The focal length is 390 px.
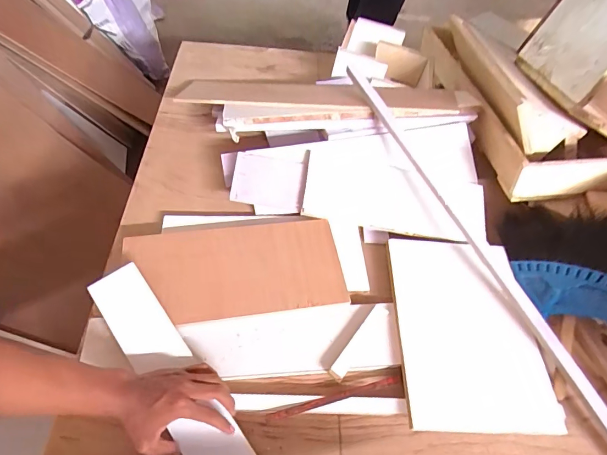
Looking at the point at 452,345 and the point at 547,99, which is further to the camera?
the point at 547,99

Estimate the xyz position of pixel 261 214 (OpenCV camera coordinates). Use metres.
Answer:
(-0.086, -0.026, 0.801)

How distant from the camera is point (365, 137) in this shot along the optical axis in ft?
2.84

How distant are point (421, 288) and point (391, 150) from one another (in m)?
0.31

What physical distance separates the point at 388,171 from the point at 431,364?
395 millimetres

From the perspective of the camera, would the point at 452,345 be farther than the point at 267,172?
No

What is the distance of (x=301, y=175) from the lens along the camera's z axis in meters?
0.82

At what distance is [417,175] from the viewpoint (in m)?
0.85

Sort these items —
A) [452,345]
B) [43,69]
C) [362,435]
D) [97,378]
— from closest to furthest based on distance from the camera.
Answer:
[97,378], [362,435], [452,345], [43,69]

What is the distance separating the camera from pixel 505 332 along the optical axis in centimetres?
70.6

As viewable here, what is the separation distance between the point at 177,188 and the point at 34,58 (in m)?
0.98

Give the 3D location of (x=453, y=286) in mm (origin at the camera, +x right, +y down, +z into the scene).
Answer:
(286, 112, 747)

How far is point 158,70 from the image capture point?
6.275ft

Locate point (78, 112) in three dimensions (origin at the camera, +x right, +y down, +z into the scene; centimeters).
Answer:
(-92.9, -47.3, 161.2)

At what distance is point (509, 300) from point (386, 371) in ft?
0.90

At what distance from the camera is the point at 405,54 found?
102.7 centimetres

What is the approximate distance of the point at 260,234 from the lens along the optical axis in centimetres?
74.8

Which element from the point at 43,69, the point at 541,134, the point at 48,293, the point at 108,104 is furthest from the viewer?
the point at 108,104

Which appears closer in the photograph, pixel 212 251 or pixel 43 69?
pixel 212 251

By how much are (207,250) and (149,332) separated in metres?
0.17

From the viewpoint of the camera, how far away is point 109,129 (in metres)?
1.69

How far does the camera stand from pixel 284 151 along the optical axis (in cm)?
83.5

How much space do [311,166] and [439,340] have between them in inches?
16.46
